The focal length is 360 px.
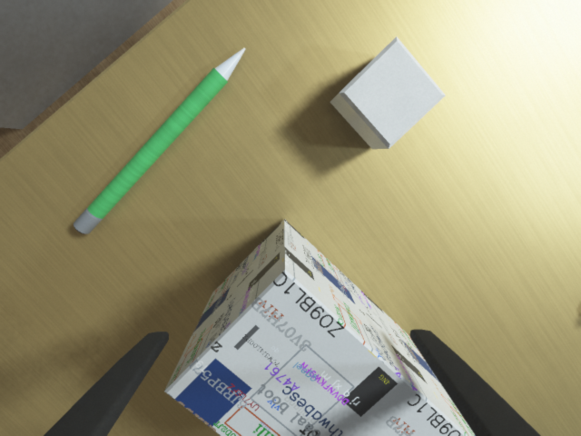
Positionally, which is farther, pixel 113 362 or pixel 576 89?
pixel 113 362

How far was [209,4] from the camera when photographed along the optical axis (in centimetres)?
16.2

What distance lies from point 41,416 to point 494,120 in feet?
0.938

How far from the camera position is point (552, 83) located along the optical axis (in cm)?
17.1

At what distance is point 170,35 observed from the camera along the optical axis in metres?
0.164

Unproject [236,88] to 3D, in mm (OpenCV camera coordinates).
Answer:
(-25, -61, 169)

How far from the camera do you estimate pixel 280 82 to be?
0.169 m

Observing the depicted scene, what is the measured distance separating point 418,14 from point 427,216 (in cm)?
9.5

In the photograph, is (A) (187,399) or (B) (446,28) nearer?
(A) (187,399)

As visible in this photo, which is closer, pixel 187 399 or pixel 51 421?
pixel 187 399

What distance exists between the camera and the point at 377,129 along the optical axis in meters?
0.144

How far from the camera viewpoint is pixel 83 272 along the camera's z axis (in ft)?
0.604

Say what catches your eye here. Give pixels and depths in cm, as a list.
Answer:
- box (306, 355): 10.8 cm
- pen (156, 144): 16.5 cm
- cube (388, 96): 14.2 cm

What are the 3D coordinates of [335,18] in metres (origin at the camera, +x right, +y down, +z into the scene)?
(0.021, -0.091, 0.164)

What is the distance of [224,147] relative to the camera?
6.85 inches

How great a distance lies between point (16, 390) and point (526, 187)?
11.41 inches

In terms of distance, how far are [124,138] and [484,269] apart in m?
0.193

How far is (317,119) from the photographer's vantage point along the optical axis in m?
0.172
